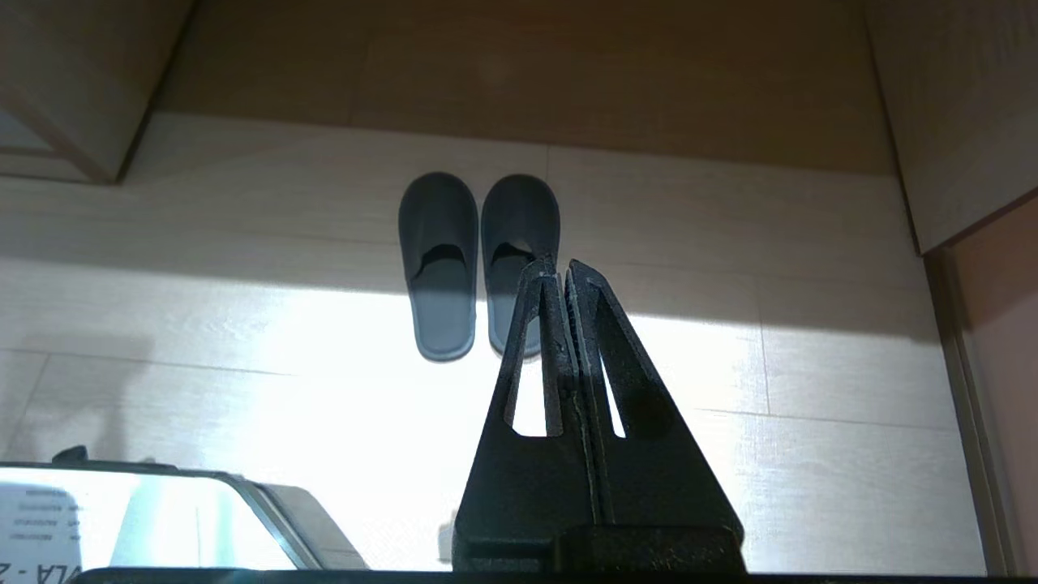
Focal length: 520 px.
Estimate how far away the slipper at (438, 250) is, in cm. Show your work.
Physical size ≈ 26.9 cm
Edges: (438, 173), (438, 361)
Size in pixels = 361 − 173 = 188 px
Distance from the camera = focal length × physical size / size in pixels = 520 × 26.9 / 188 = 74.4 cm
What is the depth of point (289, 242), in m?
0.73
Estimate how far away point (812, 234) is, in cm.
76.2
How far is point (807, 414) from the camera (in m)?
0.67
